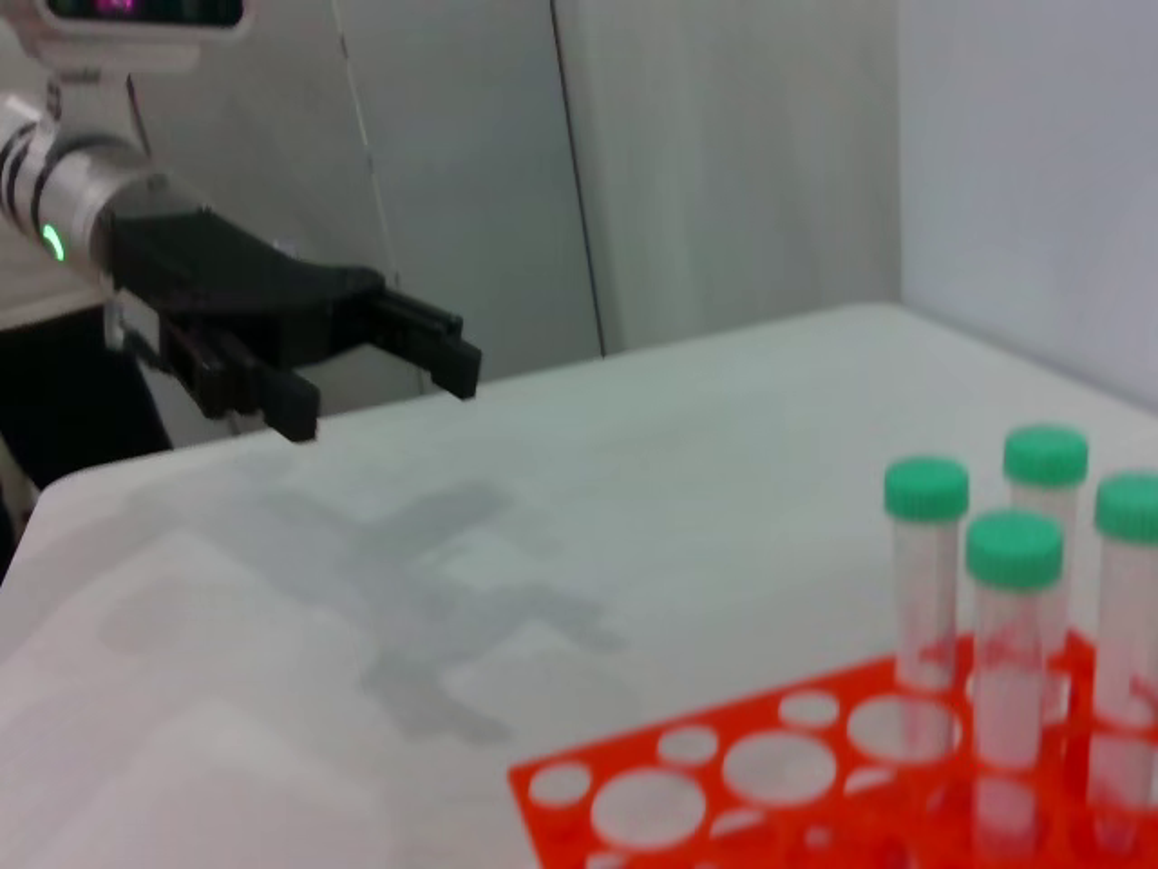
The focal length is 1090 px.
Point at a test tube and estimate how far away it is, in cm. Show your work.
Pixel: (1128, 496)
Edge pixels: (1121, 808), (1130, 473)
Apparent size = sqrt((1130 - 1121)^2 + (808 - 473)^2) = 335 px
True size: about 8.5 cm
Depth = focal length * true size / apparent size = 1090 * 8.5 / 335 = 27.7 cm
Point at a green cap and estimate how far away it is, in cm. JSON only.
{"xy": [1010, 547], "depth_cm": 26.5}
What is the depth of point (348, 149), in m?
1.713
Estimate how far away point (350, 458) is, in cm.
68.1
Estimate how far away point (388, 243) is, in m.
1.770
